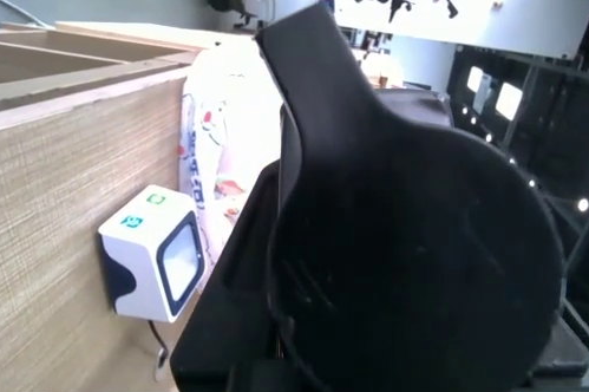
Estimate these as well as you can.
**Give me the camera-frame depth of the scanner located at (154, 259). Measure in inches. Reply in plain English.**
From the lens, the scanner located at (154, 259) is about 14.2in away.

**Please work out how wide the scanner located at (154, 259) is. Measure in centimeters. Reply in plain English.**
To fit around the scanner located at (154, 259), the fingers should spread 10.9cm.

